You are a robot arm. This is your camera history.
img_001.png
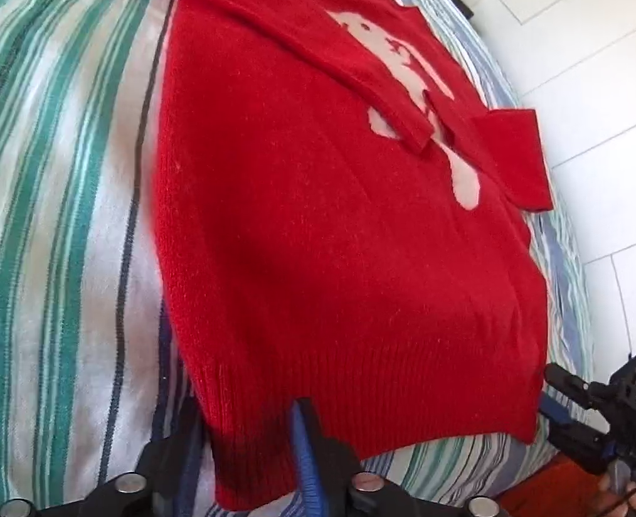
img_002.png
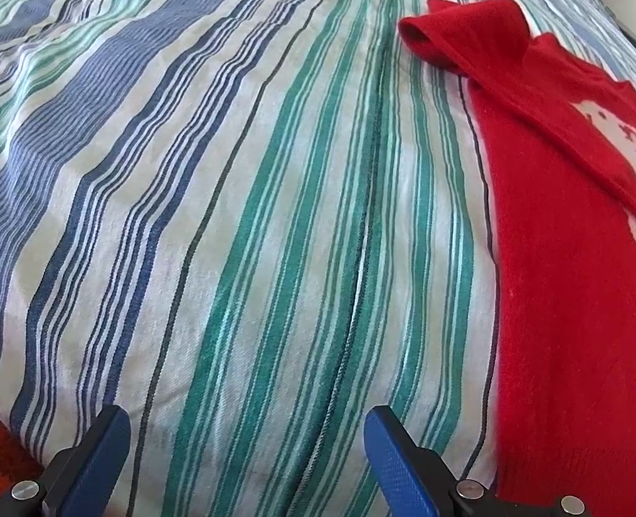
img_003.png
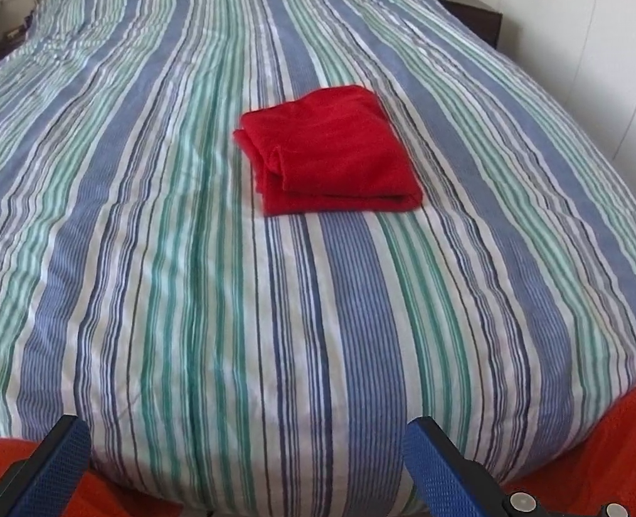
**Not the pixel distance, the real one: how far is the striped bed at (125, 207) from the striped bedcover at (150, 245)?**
7.3 centimetres

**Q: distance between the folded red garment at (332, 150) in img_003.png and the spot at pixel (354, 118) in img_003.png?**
7.2 centimetres

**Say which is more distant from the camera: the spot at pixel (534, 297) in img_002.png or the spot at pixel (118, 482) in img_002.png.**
the spot at pixel (534, 297) in img_002.png

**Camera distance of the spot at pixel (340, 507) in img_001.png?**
6.9 centimetres

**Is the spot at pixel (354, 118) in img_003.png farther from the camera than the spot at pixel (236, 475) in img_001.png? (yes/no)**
yes

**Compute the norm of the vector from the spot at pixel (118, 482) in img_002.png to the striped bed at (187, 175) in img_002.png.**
12.2 centimetres

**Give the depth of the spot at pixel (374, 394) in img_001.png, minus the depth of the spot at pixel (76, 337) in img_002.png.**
4.1 centimetres

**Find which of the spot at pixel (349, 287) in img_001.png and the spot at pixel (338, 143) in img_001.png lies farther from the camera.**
the spot at pixel (338, 143) in img_001.png

